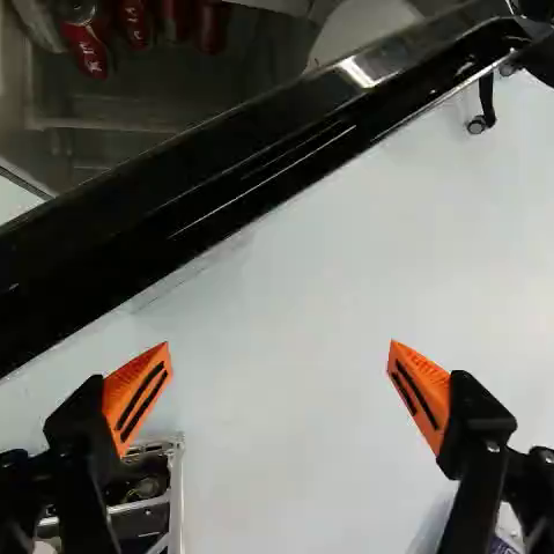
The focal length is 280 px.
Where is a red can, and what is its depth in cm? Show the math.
Pixel: (135, 22)
Edges: (119, 25), (151, 23)
Apparent span = sqrt((151 - 119)^2 + (25 - 23)^2) = 32 px
Real span ≈ 4.6 cm
Depth = focal length * real span / apparent span = 280 * 4.6 / 32 = 40.2 cm
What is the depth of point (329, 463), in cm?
102.4
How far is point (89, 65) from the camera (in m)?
0.397
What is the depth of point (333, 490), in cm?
102.8
